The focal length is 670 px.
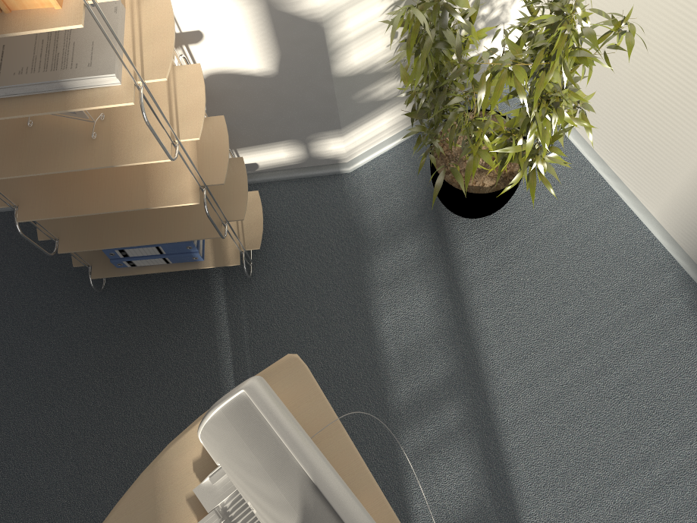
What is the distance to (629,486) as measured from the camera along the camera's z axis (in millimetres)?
2147

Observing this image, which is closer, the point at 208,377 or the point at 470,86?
the point at 470,86

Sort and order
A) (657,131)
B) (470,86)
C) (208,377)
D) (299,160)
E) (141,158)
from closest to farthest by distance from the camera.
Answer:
1. (141,158)
2. (470,86)
3. (657,131)
4. (208,377)
5. (299,160)

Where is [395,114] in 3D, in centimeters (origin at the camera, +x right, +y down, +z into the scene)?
(18, -55, 252)

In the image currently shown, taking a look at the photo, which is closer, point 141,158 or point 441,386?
point 141,158

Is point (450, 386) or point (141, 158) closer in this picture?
point (141, 158)

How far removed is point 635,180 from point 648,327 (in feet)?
1.71

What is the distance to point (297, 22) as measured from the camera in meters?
1.88

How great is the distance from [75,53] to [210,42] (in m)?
0.52

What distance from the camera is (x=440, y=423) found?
227cm

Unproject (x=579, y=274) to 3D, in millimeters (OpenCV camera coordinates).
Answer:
(824, 46, 2412)

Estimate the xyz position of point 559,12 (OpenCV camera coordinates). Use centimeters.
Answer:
(50, -59, 161)

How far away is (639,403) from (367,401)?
0.90 meters

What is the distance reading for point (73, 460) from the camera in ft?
7.62

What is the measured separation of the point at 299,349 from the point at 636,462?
3.84ft

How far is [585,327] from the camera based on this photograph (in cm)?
234

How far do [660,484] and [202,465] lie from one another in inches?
57.7

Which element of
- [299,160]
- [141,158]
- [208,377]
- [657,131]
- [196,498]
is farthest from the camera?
[299,160]

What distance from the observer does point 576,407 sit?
225 cm

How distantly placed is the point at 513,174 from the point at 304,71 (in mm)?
763

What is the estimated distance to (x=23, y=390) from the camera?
2.43 metres

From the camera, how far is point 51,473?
2313 mm

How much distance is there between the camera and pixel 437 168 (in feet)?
7.46
